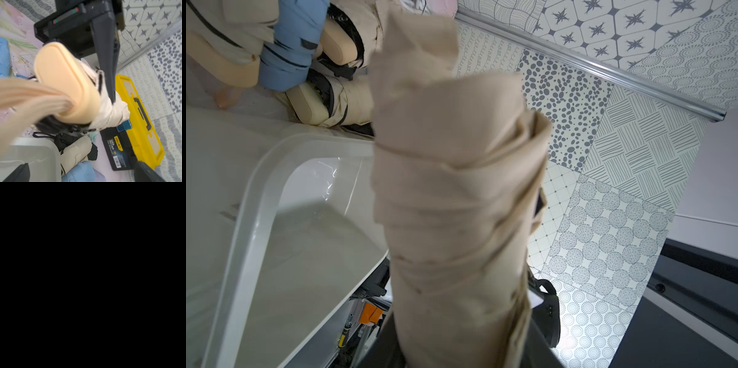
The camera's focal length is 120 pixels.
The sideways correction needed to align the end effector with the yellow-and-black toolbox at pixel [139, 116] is 8.7 in to the right.
